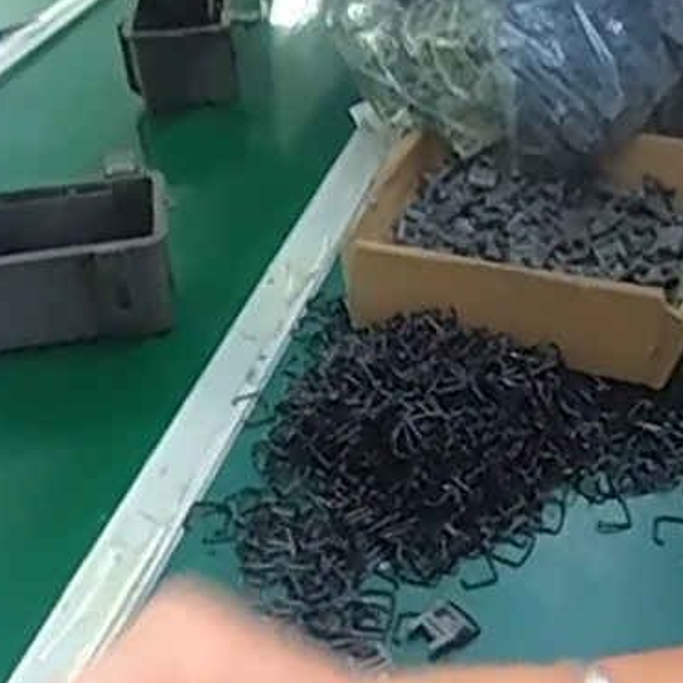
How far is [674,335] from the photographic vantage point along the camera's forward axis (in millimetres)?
625

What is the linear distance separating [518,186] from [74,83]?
0.571 meters

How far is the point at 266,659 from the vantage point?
268 millimetres

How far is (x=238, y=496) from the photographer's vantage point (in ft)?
1.997

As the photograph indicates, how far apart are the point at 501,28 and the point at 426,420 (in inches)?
12.09

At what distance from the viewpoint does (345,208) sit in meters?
0.804

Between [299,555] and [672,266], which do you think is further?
[672,266]

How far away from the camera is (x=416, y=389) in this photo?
0.592 metres

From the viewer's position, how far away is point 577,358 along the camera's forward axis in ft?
2.178

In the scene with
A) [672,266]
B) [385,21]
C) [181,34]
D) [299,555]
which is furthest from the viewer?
[181,34]

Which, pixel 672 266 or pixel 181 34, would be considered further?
pixel 181 34

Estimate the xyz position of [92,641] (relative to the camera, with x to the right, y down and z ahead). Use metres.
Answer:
(-0.122, 0.147, 0.529)

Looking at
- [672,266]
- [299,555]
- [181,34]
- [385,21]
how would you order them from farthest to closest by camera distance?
[181,34] → [385,21] → [672,266] → [299,555]

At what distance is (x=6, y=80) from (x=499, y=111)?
1.921ft

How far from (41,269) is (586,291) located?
340mm

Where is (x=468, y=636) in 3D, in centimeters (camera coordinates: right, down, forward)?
(6.2, 14.4, 52.1)

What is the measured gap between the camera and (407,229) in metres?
0.755

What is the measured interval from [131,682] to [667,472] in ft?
1.383

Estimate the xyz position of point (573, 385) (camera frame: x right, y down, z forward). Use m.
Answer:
(0.139, 0.027, 0.638)

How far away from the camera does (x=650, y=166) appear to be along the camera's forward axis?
30.11 inches

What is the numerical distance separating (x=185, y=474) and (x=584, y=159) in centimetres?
36.4

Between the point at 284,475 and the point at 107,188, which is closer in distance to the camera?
the point at 284,475

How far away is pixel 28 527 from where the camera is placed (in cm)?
83.0
